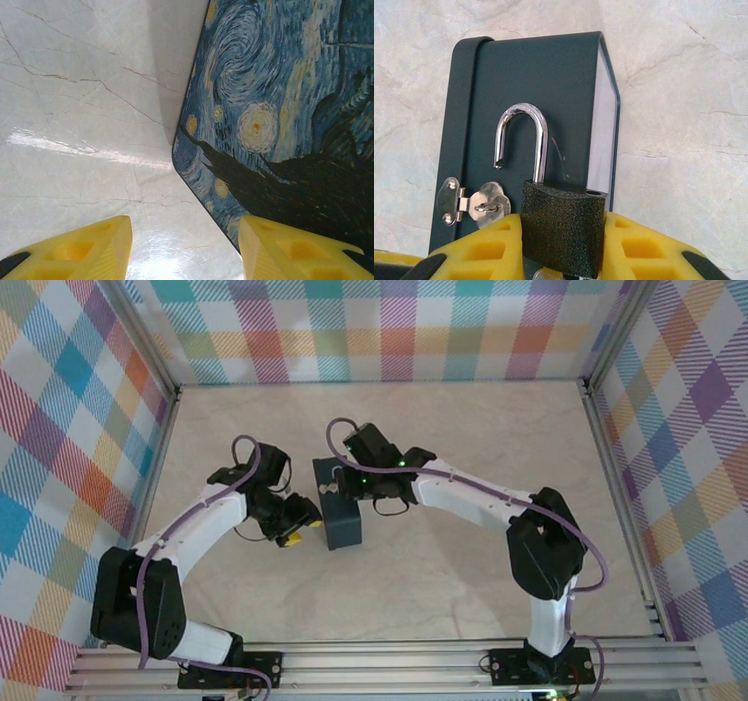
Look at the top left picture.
Question: Is the Starry Night box located at (280,116) inside 3.1cm of the manipulator's finger tips? (Y/N)
Answer: N.

